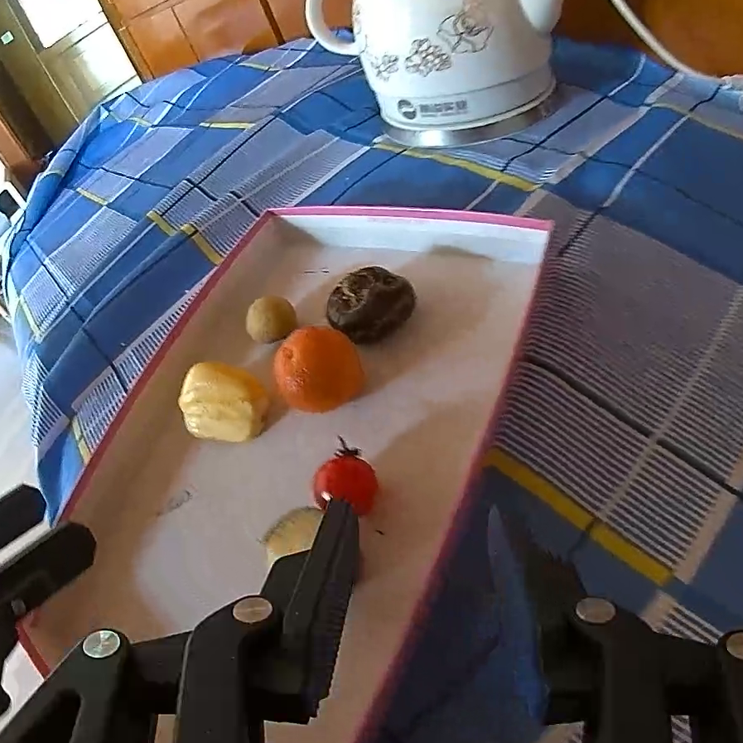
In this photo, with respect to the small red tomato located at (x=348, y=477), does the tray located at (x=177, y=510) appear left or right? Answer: Left
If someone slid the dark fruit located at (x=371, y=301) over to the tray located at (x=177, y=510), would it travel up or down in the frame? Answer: Down
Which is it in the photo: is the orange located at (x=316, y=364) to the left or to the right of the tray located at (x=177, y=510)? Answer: Right
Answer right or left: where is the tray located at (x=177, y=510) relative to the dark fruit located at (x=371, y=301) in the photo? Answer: Left
